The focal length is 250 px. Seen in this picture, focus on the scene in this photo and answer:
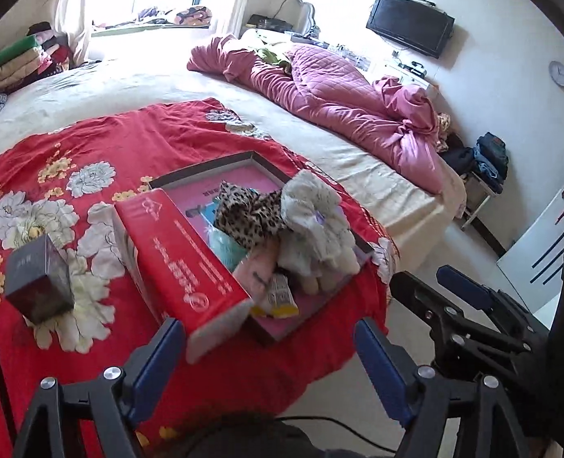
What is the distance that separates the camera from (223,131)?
538 mm

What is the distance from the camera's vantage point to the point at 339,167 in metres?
0.60

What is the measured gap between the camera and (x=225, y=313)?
0.20m

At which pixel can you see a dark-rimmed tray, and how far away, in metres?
[207, 168], 0.428 metres

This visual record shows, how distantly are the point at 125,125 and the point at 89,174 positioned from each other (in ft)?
0.69

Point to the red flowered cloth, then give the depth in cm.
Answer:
(69, 142), 40.8 cm

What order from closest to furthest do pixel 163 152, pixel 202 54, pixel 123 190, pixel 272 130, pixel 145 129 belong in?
1. pixel 123 190
2. pixel 163 152
3. pixel 145 129
4. pixel 272 130
5. pixel 202 54

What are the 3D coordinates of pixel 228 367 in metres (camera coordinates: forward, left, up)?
(0.237, 0.057, -0.148)

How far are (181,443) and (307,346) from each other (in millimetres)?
186

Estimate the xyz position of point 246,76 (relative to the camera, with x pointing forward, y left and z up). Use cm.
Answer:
(89.9, 13.8, 63.9)

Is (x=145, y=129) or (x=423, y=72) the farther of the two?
(x=423, y=72)

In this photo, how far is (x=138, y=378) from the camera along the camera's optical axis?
65 millimetres

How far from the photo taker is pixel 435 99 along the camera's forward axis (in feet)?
5.51

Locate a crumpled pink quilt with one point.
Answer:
(339, 101)

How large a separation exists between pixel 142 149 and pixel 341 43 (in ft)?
8.48

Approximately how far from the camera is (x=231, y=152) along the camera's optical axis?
1.675ft

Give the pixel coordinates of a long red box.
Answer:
(188, 261)

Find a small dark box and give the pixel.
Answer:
[39, 278]

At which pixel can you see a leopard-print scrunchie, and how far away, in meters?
(249, 211), 0.267 meters

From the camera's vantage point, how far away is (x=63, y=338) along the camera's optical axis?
186mm

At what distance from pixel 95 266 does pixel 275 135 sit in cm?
53.9

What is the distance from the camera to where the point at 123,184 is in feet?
1.23

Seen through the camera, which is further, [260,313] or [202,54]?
[202,54]
